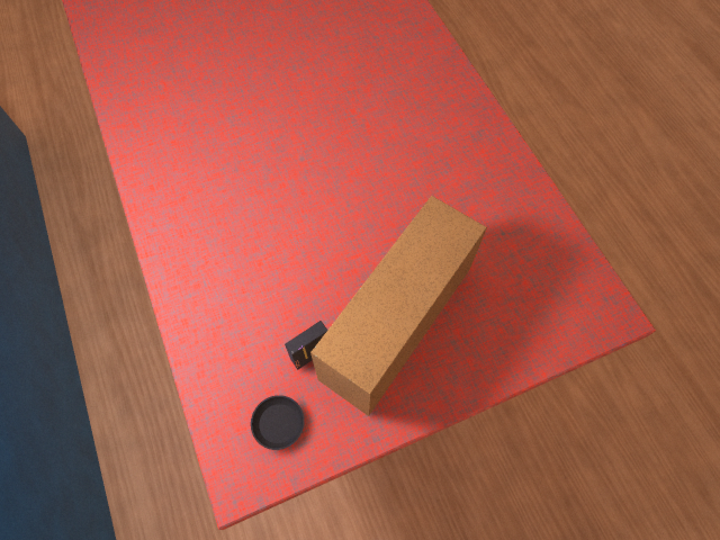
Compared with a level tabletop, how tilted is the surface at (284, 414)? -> 0°
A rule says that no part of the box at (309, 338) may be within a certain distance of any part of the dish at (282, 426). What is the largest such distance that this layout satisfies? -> 39 millimeters
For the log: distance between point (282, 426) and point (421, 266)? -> 270 millimeters
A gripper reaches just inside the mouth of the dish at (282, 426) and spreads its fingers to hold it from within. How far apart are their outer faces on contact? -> 64 millimeters
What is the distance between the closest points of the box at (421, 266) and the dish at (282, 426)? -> 41 millimeters
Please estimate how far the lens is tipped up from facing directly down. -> 25°
